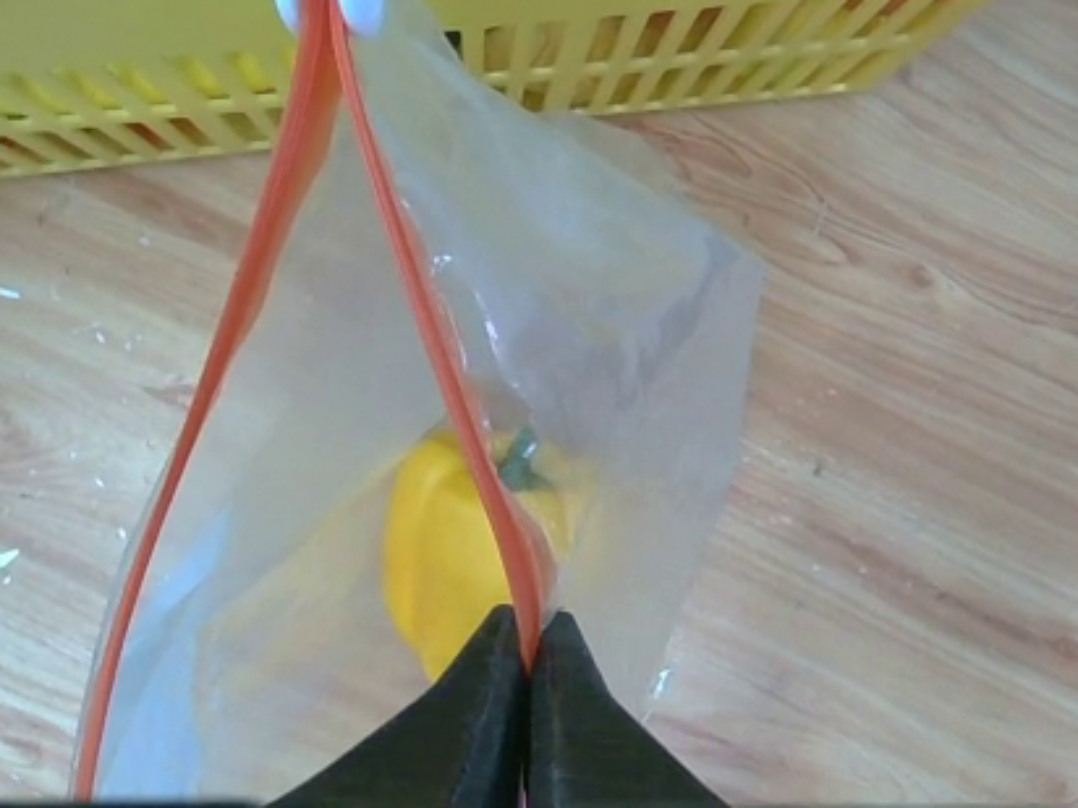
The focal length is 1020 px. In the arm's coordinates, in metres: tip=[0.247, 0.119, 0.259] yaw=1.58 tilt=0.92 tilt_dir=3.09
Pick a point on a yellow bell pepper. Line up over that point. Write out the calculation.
Yellow bell pepper: at (446, 524)
Where the gripper would land: (503, 586)
Offset right in the picture: about -0.020 m
Offset up in the picture: about 0.021 m
Picture right, in the arm's axes = (cos(yaw), sin(yaw)) = (cos(1.58), sin(1.58)) = (-0.009, 1.000)
Picture up, in the arm's axes = (-sin(yaw), cos(yaw)) = (-1.000, -0.009)
Move = offset right * picture right + offset up * picture up = -0.020 * (-0.009, 1.000) + 0.021 * (-1.000, -0.009) = (-0.021, -0.020) m
Target = tip + move = (0.247, 0.119) + (-0.021, -0.020) = (0.226, 0.099) m
Length of the move = sqrt((-0.021)^2 + (-0.020)^2) = 0.029 m
Lined up before moving (within 0.02 m)? 0.029 >= 0.02, so no
